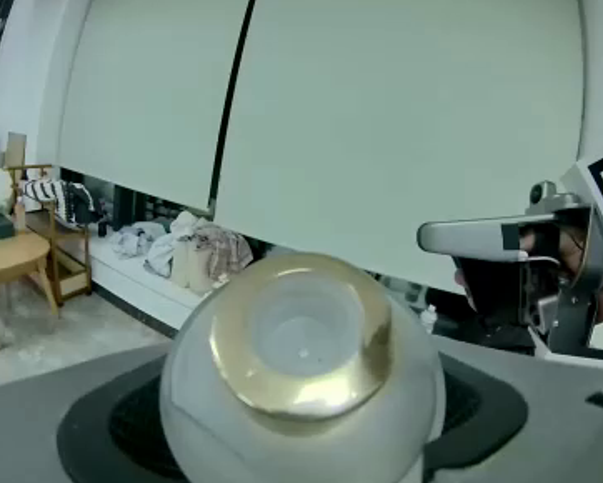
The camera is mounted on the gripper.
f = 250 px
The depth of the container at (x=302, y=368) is 0.072 meters.
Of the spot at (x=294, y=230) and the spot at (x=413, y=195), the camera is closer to the spot at (x=413, y=195).
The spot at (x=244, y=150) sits 1.223 meters from the camera.
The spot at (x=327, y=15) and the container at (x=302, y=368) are 1.448 meters apart.
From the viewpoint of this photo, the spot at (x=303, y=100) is 1.089 meters away.
